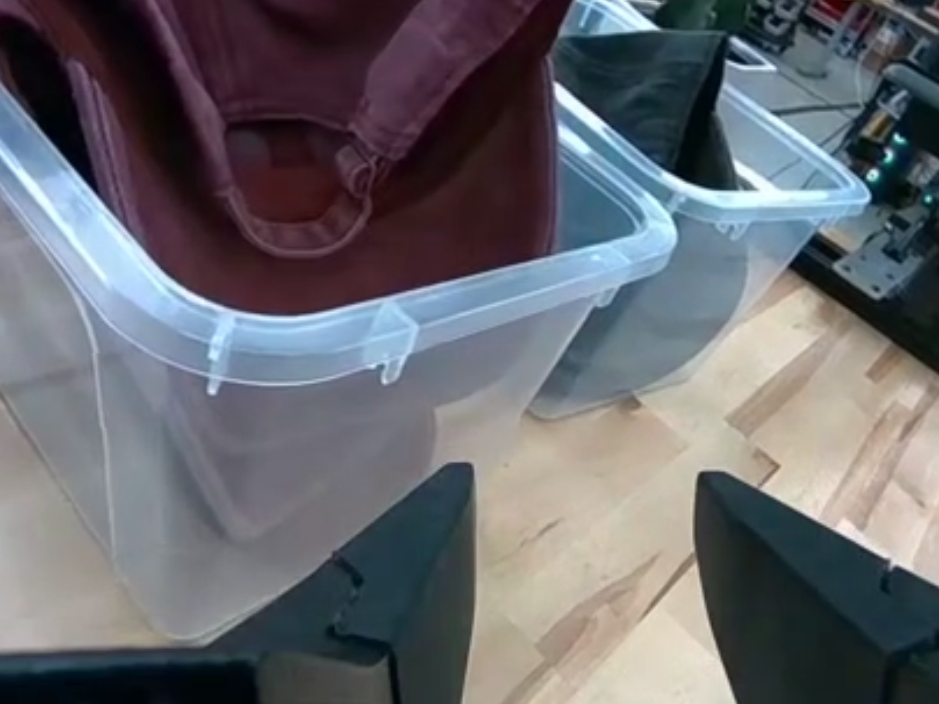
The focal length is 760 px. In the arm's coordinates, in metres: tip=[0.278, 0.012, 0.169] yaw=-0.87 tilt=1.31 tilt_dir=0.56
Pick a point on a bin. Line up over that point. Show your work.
Bin: at (228, 463)
Spot straight below the gripper: below the image
Offset right in the image ~ -0.053 m
Offset up in the image ~ 0.052 m
Image right, in the arm's axes = (cos(yaw), sin(yaw)) = (cos(-0.87), sin(-0.87)) = (0.645, -0.764)
Image up, in the arm's axes = (-sin(yaw), cos(yaw)) = (0.764, 0.645)
Move = offset right * image right + offset up * image up = -0.053 * (0.645, -0.764) + 0.052 * (0.764, 0.645) = (0.006, 0.074) m
New position = tip + move = (0.278, 0.012) + (0.006, 0.074) = (0.284, 0.086) m
Length of the move = sqrt(0.006**2 + 0.074**2) = 0.074 m
Lined up already (within 0.02 m)? 0.074 >= 0.02, so no
